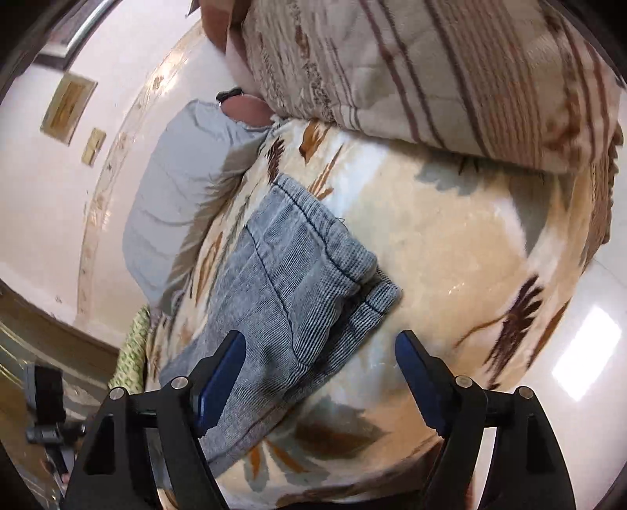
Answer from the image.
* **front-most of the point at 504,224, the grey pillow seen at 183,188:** the point at 504,224
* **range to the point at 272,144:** 46.7 cm
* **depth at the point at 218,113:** 55.7 cm
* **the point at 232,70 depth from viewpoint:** 64.0 cm
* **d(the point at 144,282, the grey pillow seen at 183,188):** 33.9 cm
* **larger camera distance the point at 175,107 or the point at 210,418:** the point at 175,107
